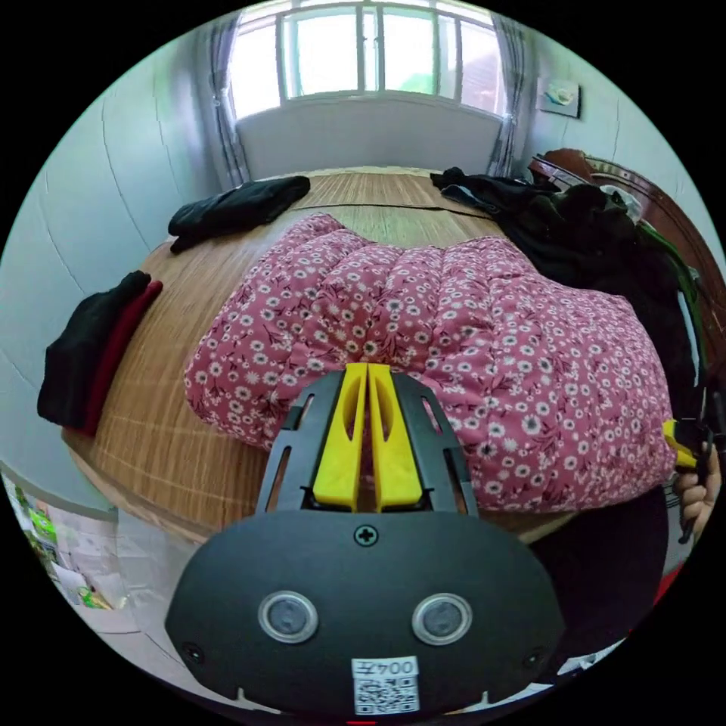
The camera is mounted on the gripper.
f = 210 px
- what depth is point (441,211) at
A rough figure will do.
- 548 millimeters
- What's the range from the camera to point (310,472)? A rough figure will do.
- 66 millimeters
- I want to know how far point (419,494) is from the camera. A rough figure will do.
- 62 millimeters
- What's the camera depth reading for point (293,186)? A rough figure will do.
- 596 millimeters
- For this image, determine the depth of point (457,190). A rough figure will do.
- 588 millimeters
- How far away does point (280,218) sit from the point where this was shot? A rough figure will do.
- 540 millimeters
